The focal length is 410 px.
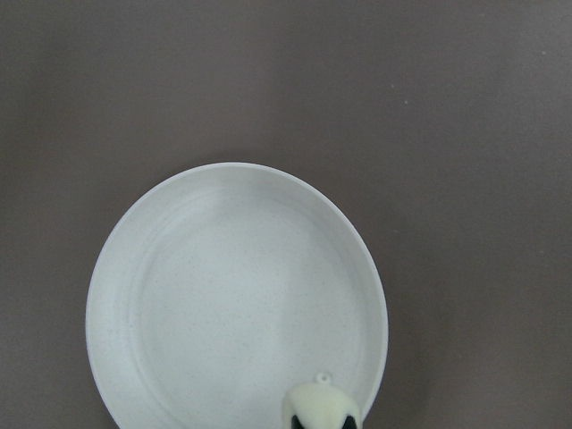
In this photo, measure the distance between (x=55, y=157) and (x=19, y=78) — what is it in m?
0.085

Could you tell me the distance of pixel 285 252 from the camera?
274mm

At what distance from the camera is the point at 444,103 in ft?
0.886

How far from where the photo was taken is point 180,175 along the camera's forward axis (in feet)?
0.891

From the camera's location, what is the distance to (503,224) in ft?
0.830

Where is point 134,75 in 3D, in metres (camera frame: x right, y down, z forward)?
(-0.121, -0.109, 0.327)

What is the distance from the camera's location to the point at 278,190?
269 millimetres

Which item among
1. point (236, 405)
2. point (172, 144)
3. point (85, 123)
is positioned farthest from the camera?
point (85, 123)

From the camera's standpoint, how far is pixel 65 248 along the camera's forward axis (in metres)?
0.320

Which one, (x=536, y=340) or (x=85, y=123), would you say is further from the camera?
(x=85, y=123)

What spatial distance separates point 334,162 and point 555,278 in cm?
15.1

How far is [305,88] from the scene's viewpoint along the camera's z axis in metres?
0.293

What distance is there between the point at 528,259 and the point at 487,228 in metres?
0.029

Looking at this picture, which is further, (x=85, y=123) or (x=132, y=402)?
(x=85, y=123)

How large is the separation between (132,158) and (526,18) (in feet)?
0.953

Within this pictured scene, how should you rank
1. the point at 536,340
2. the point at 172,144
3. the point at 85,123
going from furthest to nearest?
the point at 85,123
the point at 172,144
the point at 536,340

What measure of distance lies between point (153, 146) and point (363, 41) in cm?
17.1

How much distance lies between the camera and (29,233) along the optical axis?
0.330 m

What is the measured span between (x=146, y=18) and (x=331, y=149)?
0.623ft

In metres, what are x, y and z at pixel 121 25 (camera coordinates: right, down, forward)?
(-0.135, -0.153, 0.337)

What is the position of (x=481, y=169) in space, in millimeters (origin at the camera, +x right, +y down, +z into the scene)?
(122, -28, 260)

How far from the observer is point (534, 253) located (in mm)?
247
